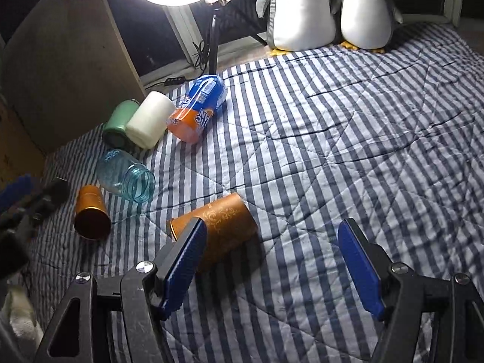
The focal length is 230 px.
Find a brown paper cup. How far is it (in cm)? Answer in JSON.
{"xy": [227, 218], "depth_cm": 23.9}
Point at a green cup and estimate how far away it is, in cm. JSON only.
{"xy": [113, 133], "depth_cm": 39.3}
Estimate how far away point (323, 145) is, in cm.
33.3
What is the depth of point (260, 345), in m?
0.19
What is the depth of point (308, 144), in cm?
34.0
